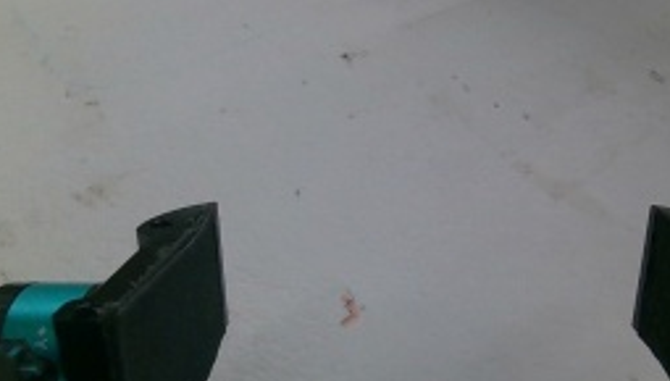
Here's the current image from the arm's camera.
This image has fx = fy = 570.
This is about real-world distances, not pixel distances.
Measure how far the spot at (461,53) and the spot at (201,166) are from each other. Measured in 3D, the distance from the spot at (461,53) to the spot at (201,166) is 13.6 cm.
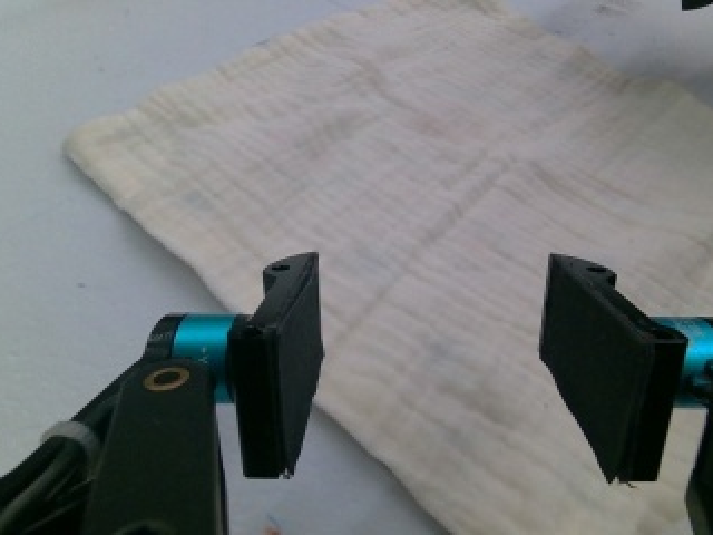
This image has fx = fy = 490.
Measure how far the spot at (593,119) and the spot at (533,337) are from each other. Measured in 3D, the distance from the spot at (593,119) to the spot at (533,337) is 16.1 cm.
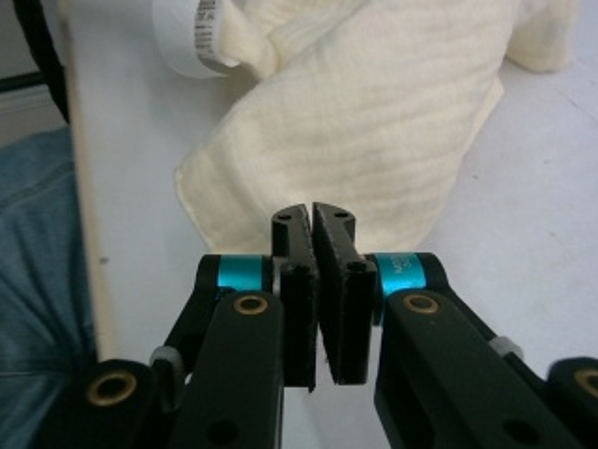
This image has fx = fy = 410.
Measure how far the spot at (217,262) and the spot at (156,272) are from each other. Measured in 3D, the distance from the spot at (217,262) to the spot at (156,272) is 9.8 cm.
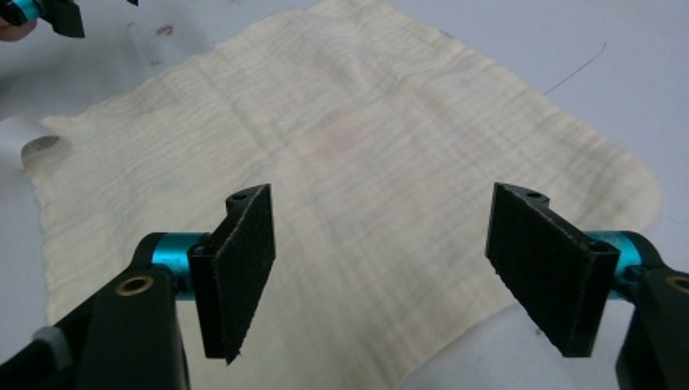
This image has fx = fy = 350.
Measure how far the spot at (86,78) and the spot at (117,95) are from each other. Measured in 3D, the distance from the spot at (86,78) to the spot at (117,95) is 5.3 cm.
